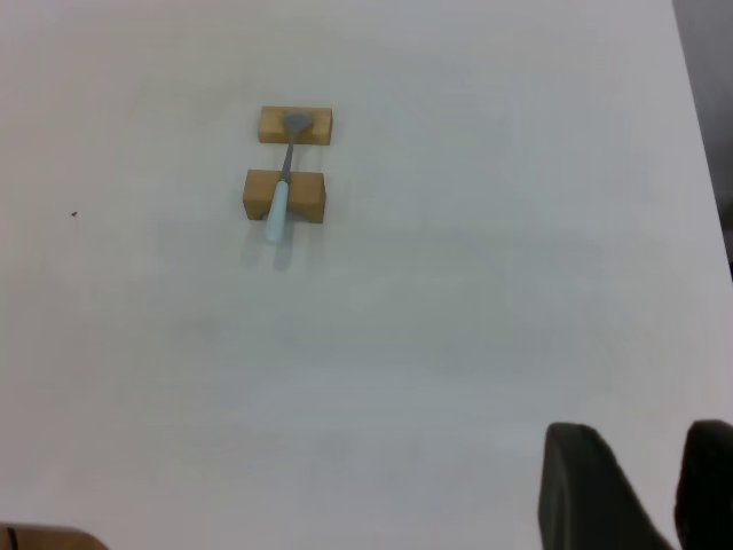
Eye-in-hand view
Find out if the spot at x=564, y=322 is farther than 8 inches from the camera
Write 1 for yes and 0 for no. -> 1
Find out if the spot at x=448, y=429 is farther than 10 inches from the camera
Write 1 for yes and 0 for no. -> 1
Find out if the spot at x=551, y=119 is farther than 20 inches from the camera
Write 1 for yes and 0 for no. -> 1
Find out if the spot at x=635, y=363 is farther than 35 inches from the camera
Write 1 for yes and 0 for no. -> 0
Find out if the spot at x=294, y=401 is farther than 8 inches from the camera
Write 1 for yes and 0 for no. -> 1
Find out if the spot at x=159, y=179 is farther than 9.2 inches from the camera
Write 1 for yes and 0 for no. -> 1
